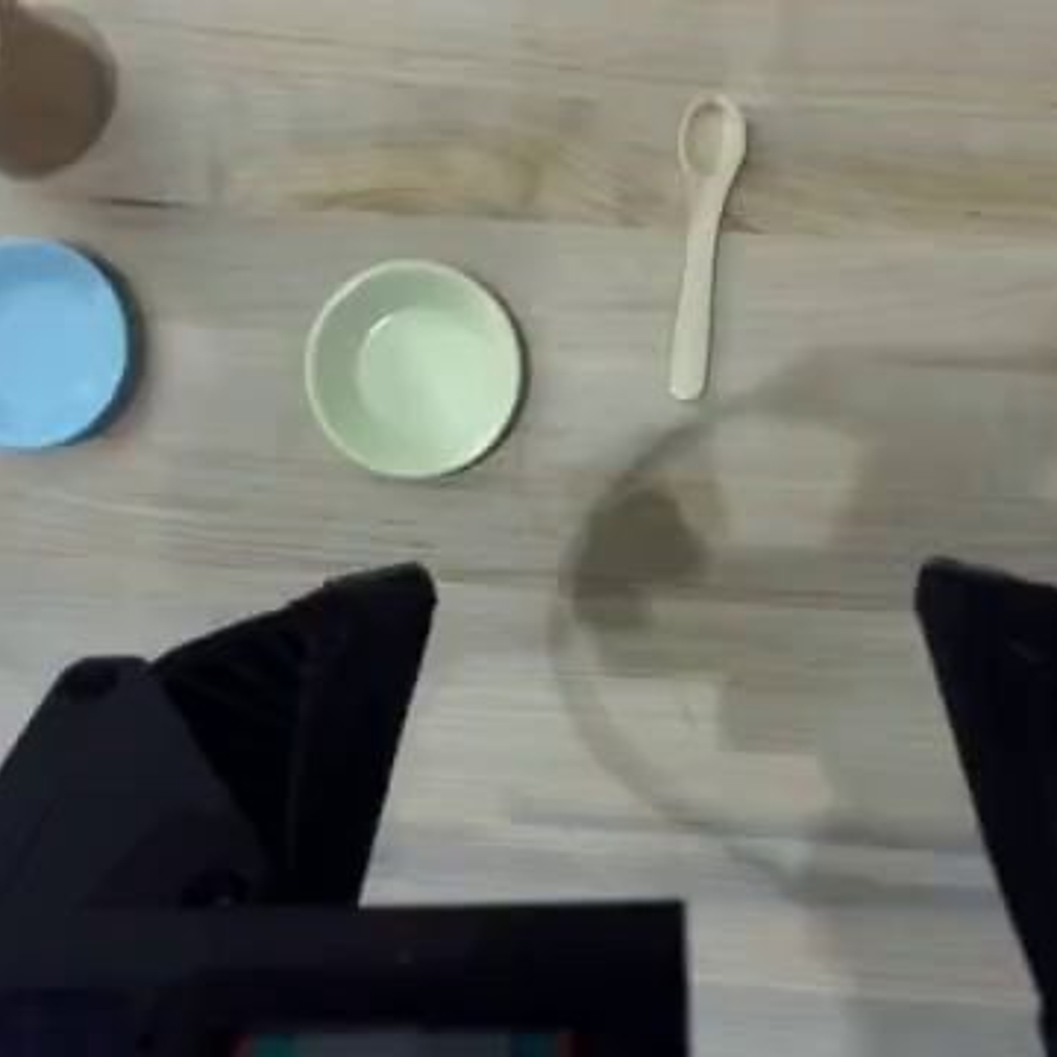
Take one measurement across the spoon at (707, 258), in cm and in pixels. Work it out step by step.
Physical size ≈ 10.8 cm
Edge pixels: (702, 395), (715, 96)
Size in pixels = √((715 - 702)² + (395 - 96)²) = 299 px
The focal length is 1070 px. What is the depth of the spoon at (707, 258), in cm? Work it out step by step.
Depth = focal length · physical size / size in pixels = 1070 · 10.8 / 299 = 38.6 cm
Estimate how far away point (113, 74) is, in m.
0.403
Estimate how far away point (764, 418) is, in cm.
39.5
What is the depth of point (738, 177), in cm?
39.2
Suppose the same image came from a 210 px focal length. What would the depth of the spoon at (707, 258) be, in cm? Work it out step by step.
Depth = focal length · physical size / size in pixels = 210 · 10.8 / 299 = 7.6 cm
